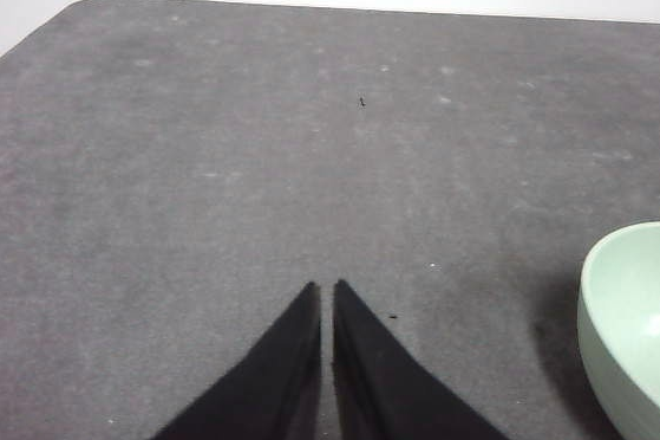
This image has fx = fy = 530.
What's the distance from the claw tips to the bowl @ (638, 297) (millimetres)? A rough figure will do. Reply in plain English.
Answer:
Straight-line range from the fingertips to the bowl @ (638, 297): 203 mm.
